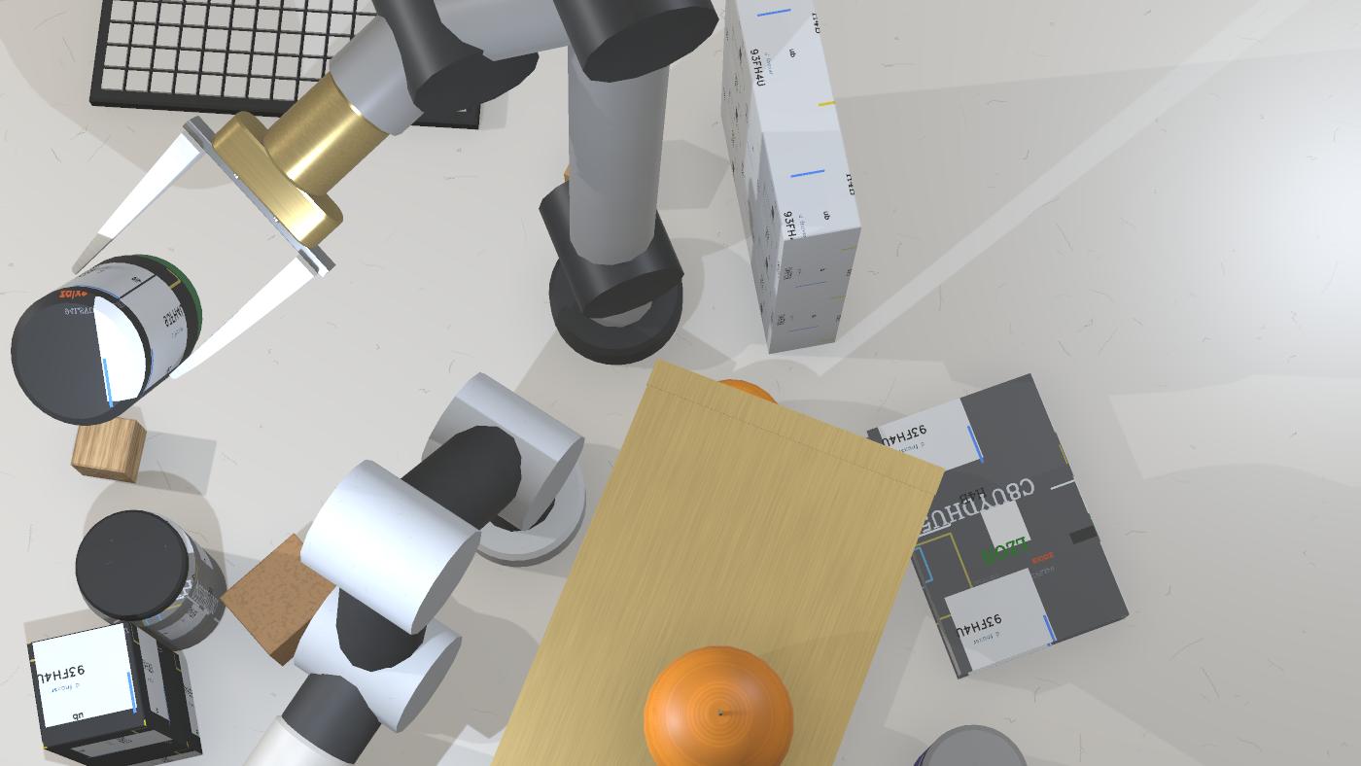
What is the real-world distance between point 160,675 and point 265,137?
0.439 meters

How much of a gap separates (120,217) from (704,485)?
0.384 metres

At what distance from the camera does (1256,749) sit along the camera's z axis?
174.3 centimetres

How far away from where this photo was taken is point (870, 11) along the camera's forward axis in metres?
1.886

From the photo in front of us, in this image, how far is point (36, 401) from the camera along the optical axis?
1.408 m

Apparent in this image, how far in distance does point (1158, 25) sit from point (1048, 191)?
16.4 centimetres

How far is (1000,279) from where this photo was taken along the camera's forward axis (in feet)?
6.008

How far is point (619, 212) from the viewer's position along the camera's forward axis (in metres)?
1.534

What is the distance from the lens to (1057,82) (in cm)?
187.1

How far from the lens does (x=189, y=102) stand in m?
1.852

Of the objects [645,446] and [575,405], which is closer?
[645,446]

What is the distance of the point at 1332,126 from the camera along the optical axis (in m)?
1.862

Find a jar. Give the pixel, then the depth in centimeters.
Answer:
(106, 338), 139.1 centimeters

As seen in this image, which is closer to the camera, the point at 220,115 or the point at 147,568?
the point at 147,568

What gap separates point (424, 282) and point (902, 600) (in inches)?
17.10

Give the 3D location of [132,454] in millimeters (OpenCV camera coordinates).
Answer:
(-404, 53, 1770)

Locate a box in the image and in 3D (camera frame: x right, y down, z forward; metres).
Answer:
[788, 169], at (0.070, -0.138, 1.555)

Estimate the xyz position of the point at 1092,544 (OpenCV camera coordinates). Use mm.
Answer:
(301, 118, 1754)

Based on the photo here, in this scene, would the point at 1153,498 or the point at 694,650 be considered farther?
the point at 1153,498
